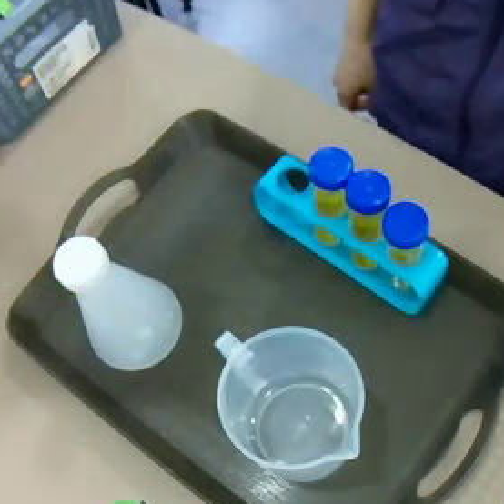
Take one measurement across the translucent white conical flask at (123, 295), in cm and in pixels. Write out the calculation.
Physical span ≈ 6.2 cm
Edges: (82, 317), (153, 280)
Span in the image = sqrt((153 - 82)^2 + (317 - 280)^2) = 80 px
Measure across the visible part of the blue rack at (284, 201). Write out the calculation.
Physical span ≈ 17.2 cm
Edges: (266, 176), (437, 291)
Span in the image = sqrt((437 - 266)^2 + (291 - 176)^2) = 206 px
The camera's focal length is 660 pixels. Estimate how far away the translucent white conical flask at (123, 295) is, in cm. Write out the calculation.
Distance from the camera = focal length * physical span / span in the image = 660 * 6.2 / 80 = 51.1 cm
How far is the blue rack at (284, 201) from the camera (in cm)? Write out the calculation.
Distance from the camera = focal length * physical span / span in the image = 660 * 17.2 / 206 = 55.1 cm
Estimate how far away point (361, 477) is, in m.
0.515
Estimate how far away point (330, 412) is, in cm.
52.9
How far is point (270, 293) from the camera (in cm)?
57.2
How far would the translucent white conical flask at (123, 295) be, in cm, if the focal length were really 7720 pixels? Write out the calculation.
Distance from the camera = focal length * physical span / span in the image = 7720 * 6.2 / 80 = 598.3 cm
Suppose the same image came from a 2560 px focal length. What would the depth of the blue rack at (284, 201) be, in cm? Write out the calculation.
Distance from the camera = focal length * physical span / span in the image = 2560 * 17.2 / 206 = 213.7 cm
